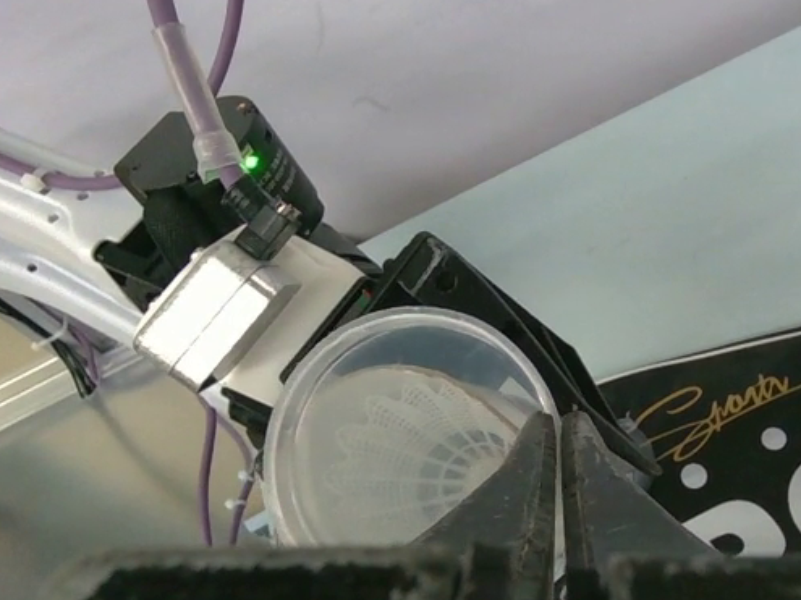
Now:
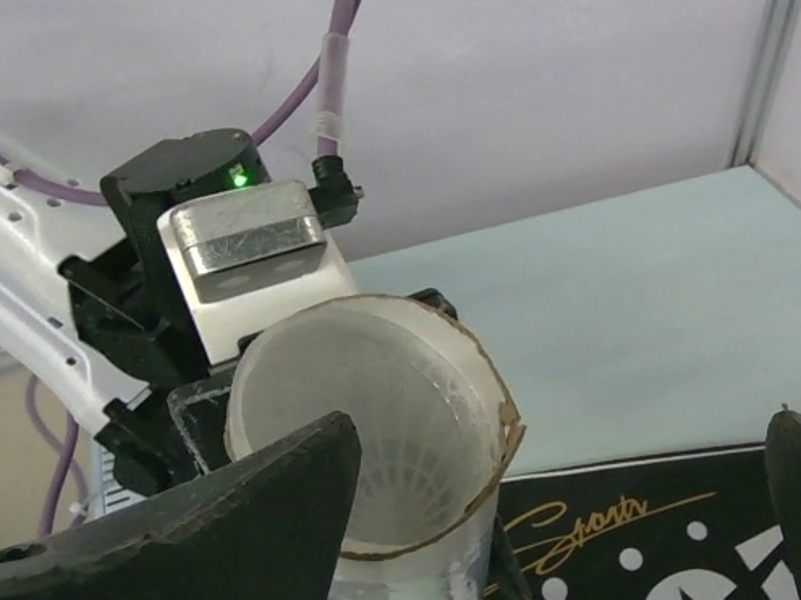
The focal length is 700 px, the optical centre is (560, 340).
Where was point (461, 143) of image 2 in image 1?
[535, 49]
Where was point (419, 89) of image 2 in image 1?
[478, 2]
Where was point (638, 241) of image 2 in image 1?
[746, 112]
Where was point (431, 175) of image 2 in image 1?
[512, 91]
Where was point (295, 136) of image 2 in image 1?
[367, 84]
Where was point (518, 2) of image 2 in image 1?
out of view
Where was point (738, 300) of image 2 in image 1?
out of view
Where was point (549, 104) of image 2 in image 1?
out of view
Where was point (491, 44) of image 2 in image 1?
out of view
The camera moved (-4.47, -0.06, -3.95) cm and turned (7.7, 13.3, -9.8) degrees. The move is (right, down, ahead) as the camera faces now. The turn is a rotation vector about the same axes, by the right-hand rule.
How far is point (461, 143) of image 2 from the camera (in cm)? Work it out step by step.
In image 1: (535, 49)
Lens distortion: small
Corrected for the turn = (535, 49) rotated by (-7.7, -13.3, 9.8) degrees = (416, 134)
Disparity in x = 416 - 461 = -45 px
Pixels from centre = 416 - 560 = -144 px
Depth = (focal length * move right - pixels from centre * move ahead) / disparity = (700 * (-4.47) - (-144) * (-3.95)) / (-45) = (-3129 - 568.8) / (-45) = -3697.8 / (-45) = 82.2 cm
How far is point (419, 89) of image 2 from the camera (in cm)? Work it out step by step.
In image 1: (478, 2)
Lens distortion: small
Corrected for the turn = (478, 2) rotated by (-7.7, -13.3, 9.8) degrees = (368, 77)
Disparity in x = 368 - 419 = -51 px
Pixels from centre = 368 - 560 = -192 px
Depth = (focal length * move right - pixels from centre * move ahead) / disparity = (700 * (-4.47) - (-192) * (-3.95)) / (-51) = (-3129 - 758.4) / (-51) = -3887.4 / (-51) = 76.2 cm
